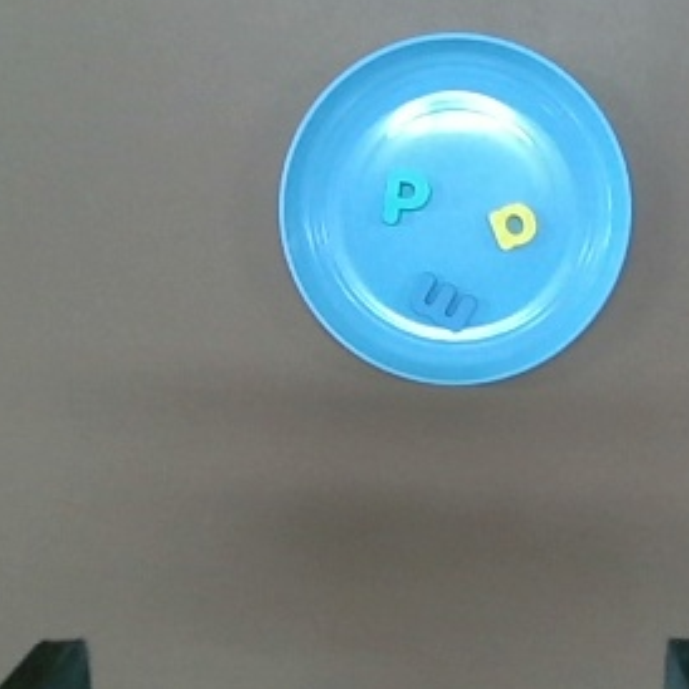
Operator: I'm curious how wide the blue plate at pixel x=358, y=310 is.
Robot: 19.7 centimetres.
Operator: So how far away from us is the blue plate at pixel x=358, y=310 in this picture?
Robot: 56.4 centimetres.
